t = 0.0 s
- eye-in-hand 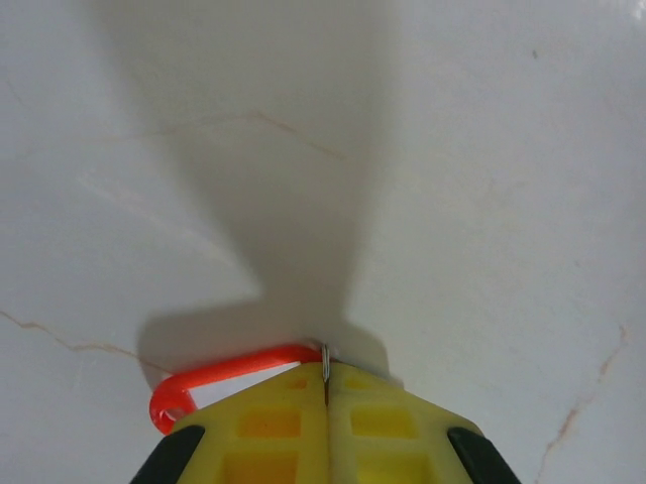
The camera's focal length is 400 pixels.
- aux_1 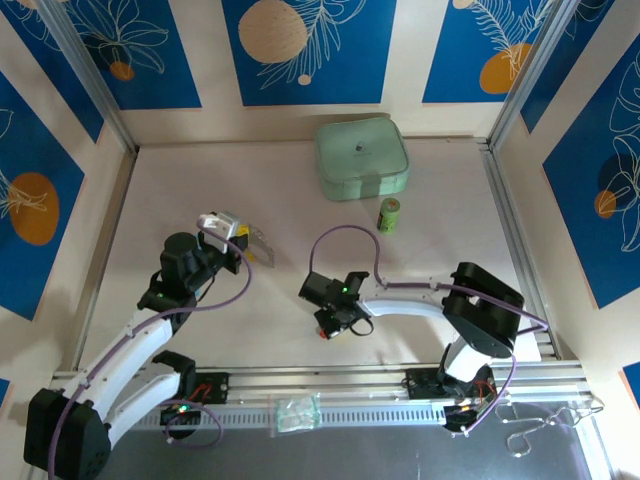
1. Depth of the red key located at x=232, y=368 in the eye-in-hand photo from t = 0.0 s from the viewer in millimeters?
approximately 97 millimetres
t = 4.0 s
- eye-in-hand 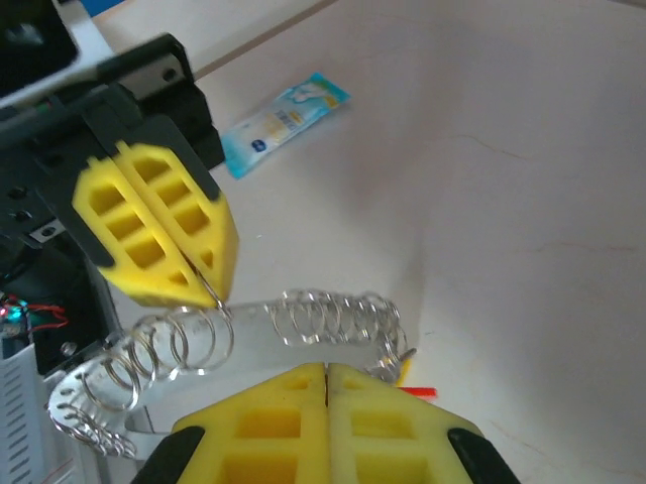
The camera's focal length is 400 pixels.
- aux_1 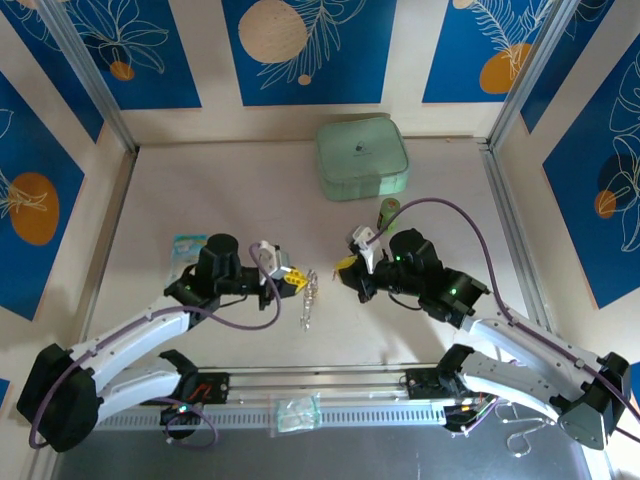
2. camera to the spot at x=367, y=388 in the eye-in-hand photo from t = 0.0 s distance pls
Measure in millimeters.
approximately 78 millimetres
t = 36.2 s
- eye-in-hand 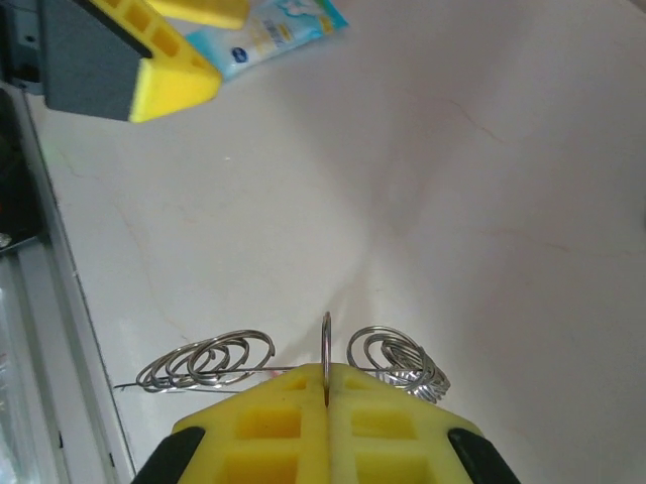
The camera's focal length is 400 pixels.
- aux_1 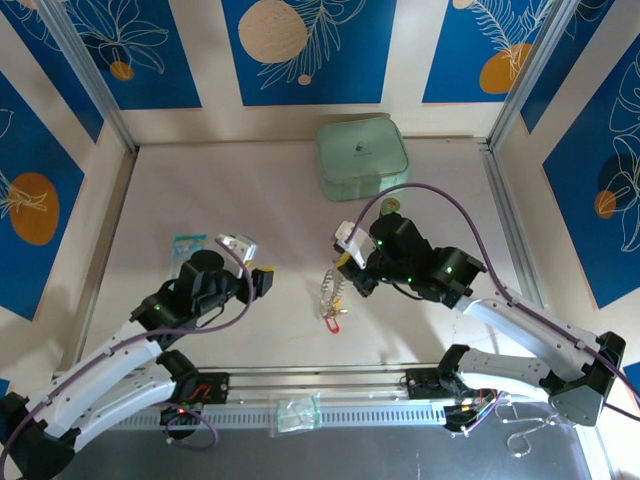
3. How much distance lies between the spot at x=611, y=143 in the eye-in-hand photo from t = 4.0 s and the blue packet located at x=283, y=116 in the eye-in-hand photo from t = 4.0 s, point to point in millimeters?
approximately 354 millimetres
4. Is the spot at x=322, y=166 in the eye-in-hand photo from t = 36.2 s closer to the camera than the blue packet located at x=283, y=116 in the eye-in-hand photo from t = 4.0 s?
yes
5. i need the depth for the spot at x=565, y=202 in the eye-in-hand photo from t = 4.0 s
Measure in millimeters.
approximately 353 millimetres
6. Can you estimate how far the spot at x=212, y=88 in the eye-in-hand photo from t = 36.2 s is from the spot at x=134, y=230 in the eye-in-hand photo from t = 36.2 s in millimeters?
approximately 237 millimetres
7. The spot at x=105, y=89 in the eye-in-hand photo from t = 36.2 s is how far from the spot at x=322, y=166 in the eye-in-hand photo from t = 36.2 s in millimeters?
approximately 256 millimetres
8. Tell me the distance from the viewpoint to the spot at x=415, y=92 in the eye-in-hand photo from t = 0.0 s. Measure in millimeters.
approximately 78 millimetres
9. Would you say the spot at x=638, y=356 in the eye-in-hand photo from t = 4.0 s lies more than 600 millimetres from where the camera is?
no
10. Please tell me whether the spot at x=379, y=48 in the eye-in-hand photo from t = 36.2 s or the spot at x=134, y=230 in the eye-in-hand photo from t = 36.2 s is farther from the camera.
the spot at x=379, y=48 in the eye-in-hand photo from t = 36.2 s
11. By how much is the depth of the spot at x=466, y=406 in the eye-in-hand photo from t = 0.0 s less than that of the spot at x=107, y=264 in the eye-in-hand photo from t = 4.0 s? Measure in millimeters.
34 millimetres
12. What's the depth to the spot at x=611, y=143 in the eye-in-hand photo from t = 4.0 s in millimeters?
approximately 377 millimetres
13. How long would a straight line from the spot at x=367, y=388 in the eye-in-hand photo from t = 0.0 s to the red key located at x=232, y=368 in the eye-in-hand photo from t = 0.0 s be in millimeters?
approximately 36 millimetres
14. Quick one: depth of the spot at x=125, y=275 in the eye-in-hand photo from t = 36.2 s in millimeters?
approximately 345 millimetres
